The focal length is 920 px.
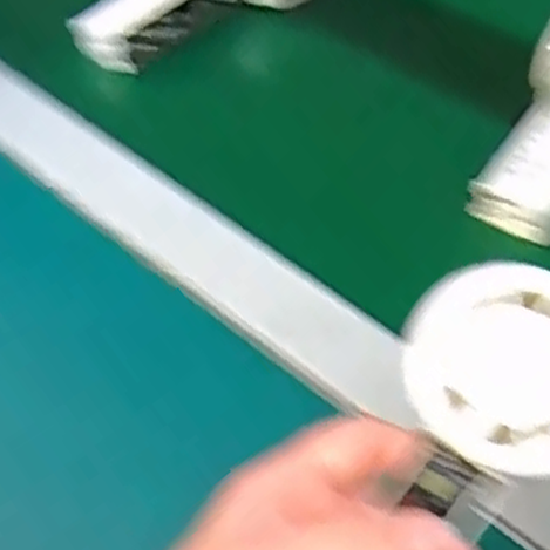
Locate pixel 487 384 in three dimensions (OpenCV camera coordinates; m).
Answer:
(0.061, 0.031, 0.262)

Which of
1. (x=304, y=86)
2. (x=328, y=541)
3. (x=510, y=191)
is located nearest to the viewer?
(x=328, y=541)

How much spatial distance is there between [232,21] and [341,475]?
369mm

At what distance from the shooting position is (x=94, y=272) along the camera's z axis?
570 millimetres

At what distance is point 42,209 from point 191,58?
0.446 ft

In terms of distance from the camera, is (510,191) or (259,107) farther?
(259,107)

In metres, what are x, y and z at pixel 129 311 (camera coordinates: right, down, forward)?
(-0.096, 0.024, 0.616)

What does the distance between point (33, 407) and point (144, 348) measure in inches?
3.28

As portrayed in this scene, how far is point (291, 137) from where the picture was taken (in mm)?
642

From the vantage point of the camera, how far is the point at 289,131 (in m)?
0.637

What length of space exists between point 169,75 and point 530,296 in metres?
0.350

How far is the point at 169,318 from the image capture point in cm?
64.7

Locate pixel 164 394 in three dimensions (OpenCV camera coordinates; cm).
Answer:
(-8.1, 8.8, 68.1)

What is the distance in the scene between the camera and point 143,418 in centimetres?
68.0

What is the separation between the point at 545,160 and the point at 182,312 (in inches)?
11.78

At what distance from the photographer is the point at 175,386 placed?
683 mm

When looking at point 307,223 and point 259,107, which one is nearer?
point 259,107

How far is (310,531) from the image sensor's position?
0.264 meters

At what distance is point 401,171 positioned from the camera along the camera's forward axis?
0.709 m

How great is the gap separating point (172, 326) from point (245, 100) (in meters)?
0.168

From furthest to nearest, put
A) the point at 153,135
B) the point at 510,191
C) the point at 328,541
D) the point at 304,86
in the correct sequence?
the point at 304,86, the point at 153,135, the point at 510,191, the point at 328,541

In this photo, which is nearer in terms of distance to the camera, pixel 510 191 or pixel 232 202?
pixel 510 191

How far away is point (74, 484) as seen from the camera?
0.678 meters
